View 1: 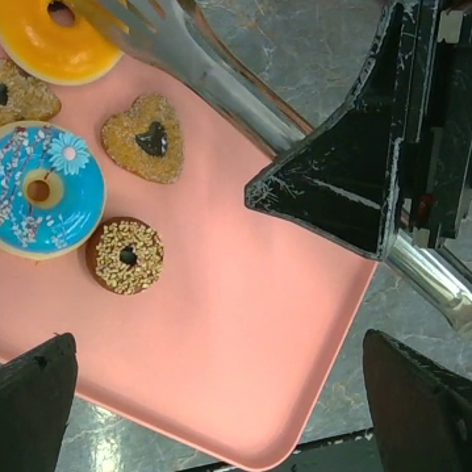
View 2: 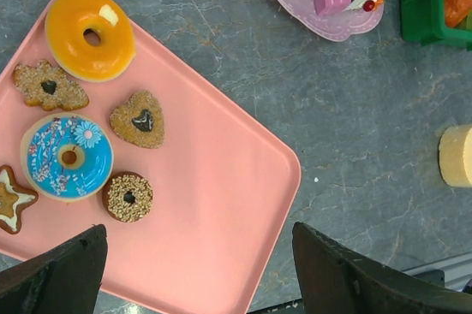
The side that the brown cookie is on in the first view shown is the left.
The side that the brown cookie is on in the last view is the left.
